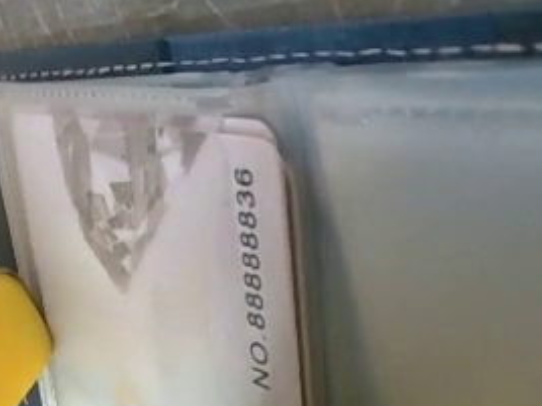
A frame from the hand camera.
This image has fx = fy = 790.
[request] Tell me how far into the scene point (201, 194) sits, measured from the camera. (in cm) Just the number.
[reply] 8.7
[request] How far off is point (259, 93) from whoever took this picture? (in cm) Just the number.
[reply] 8.1
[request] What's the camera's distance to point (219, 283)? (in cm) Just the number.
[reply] 8.8
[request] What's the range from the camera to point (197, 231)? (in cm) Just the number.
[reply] 8.9
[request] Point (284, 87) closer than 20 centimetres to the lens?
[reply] yes
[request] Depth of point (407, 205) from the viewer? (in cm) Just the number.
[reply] 7.3
